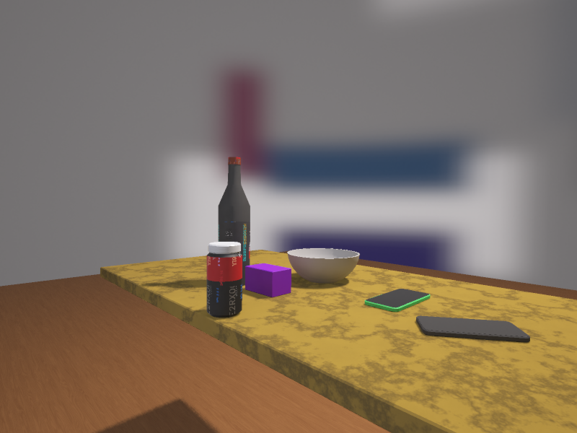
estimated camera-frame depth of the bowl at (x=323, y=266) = 30.7 inches.
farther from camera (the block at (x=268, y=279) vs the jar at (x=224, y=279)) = The block.
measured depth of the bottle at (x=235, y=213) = 30.8 inches.
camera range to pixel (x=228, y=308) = 22.3 inches.
